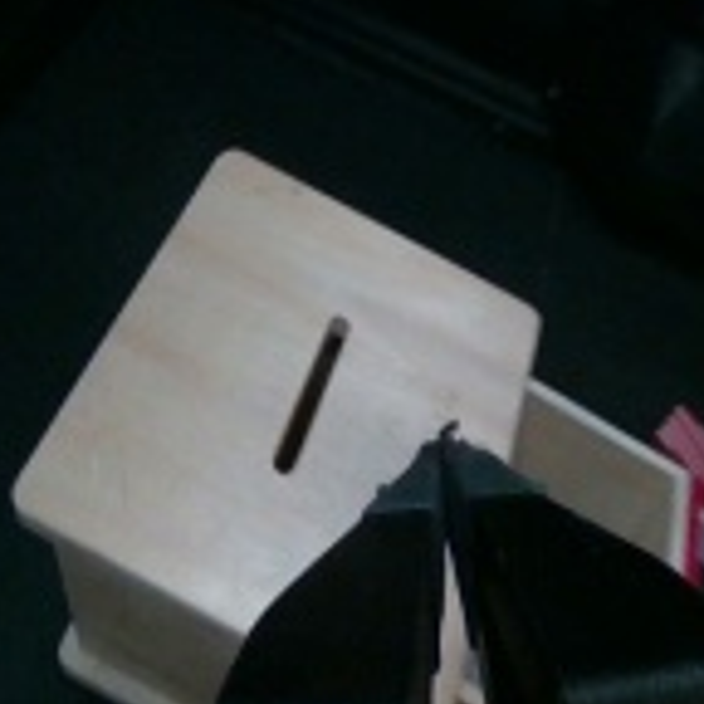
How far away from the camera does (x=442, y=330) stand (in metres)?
0.314

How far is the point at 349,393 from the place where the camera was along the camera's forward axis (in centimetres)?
28.9

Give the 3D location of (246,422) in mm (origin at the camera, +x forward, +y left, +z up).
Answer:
(275, 36, -19)

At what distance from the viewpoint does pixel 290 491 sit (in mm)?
264

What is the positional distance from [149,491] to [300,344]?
2.79 inches

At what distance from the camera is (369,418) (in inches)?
11.22

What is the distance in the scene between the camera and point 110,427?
0.872ft

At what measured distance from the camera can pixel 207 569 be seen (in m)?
0.247

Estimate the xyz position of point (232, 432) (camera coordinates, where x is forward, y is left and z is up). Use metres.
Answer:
(0.273, 0.041, -0.021)

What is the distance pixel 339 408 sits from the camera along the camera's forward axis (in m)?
0.285

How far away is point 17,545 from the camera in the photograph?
35.8cm

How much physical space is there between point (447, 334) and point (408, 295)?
2.1 cm

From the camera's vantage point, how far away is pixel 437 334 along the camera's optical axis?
1.022 ft

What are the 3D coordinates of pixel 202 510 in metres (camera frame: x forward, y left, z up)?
(0.256, 0.048, -0.039)
